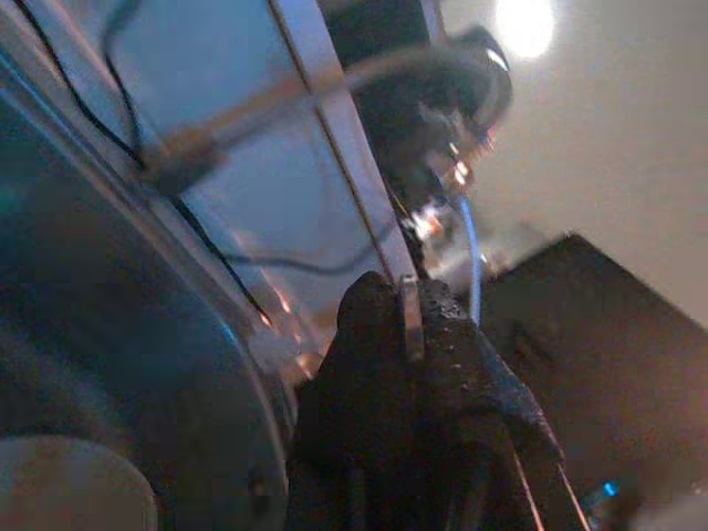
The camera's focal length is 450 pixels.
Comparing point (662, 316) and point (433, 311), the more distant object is point (662, 316).
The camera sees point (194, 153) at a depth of 41.1 centimetres.
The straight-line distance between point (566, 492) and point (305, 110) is 41.6 centimetres.
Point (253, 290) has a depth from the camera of 60.3 centimetres.
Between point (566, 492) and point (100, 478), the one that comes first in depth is point (566, 492).
